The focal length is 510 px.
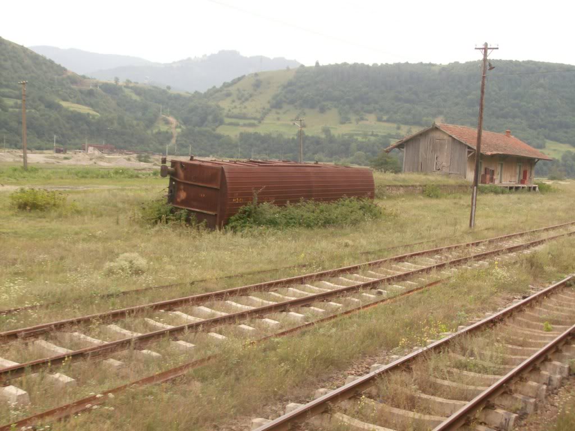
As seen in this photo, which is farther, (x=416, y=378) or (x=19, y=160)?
(x=19, y=160)

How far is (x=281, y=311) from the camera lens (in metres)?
9.53

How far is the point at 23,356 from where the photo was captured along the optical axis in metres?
6.80

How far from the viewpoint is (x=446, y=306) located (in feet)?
32.7

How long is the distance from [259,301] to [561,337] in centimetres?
524

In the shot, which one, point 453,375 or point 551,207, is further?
point 551,207

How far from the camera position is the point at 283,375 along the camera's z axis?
6504 millimetres

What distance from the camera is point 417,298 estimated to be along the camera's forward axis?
34.5ft

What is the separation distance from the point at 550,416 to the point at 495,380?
728mm

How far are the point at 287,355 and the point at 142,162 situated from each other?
239 feet

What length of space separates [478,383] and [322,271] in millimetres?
6701

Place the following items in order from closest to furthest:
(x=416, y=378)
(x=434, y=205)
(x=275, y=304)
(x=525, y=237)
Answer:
(x=416, y=378)
(x=275, y=304)
(x=525, y=237)
(x=434, y=205)

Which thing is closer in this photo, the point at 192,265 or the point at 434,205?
the point at 192,265

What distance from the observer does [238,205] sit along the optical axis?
18500 millimetres

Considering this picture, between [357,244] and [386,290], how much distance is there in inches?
223

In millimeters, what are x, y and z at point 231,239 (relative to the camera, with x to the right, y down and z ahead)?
(-1816, 776, 16609)

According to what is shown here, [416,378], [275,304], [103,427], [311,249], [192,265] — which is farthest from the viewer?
[311,249]

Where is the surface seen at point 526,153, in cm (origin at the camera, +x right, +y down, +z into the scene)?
(2274, -589, 4853)

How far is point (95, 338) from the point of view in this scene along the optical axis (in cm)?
773

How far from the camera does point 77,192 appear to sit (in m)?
28.5

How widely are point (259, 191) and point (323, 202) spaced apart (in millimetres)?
3530

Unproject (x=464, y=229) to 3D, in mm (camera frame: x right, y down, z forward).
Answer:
(7548, 588, 21844)

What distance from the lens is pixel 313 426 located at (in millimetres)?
5379
